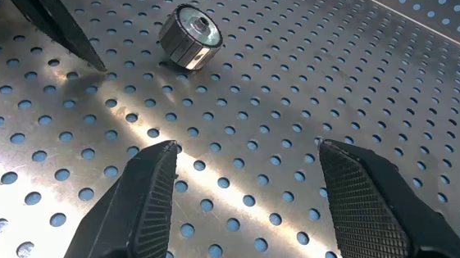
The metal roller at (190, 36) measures 4 centimetres across.
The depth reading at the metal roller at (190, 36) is 20 centimetres.
